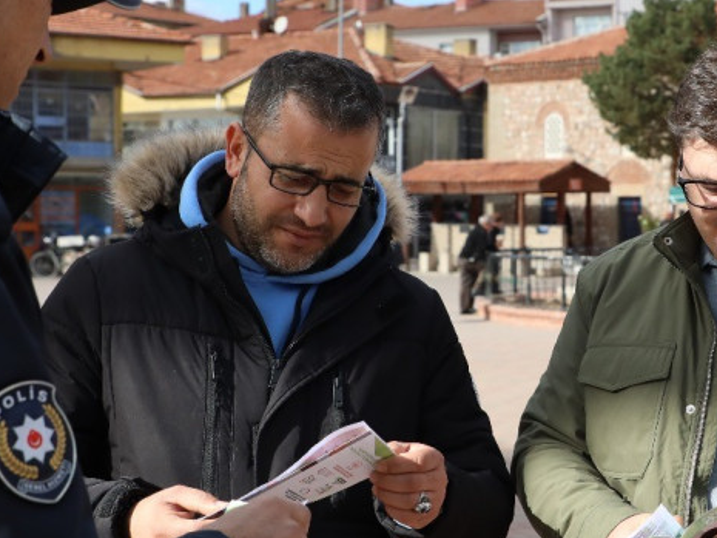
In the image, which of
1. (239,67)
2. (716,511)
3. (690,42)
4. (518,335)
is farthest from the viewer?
(239,67)

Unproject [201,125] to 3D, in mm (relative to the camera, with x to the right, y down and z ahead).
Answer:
(-413, -377, 3588)

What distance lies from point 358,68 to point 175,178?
524 millimetres

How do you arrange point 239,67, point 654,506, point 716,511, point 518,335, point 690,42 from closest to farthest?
point 716,511 → point 654,506 → point 518,335 → point 690,42 → point 239,67

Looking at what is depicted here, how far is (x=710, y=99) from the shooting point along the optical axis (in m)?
2.77

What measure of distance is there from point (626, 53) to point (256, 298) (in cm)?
4098

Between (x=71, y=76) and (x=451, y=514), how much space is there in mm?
37035

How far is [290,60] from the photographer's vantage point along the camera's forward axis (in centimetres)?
320

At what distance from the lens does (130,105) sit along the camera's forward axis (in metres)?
53.9

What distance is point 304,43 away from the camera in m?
52.5

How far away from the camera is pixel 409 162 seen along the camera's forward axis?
50.8 metres

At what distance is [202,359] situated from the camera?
2971mm

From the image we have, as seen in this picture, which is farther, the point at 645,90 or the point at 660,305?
the point at 645,90

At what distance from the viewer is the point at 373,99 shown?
10.4 ft

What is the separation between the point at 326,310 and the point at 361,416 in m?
0.25

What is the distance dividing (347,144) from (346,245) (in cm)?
24

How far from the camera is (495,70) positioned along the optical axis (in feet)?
167

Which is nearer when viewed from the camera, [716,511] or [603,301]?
[716,511]

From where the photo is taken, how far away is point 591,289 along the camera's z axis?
308cm

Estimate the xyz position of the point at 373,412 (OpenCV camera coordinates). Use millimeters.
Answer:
(34, 316, 2996)

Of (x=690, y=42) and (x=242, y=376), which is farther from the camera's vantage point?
(x=690, y=42)

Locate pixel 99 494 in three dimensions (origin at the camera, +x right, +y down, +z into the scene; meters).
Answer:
(-0.52, 0.46, 2.76)

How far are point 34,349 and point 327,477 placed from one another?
926 millimetres
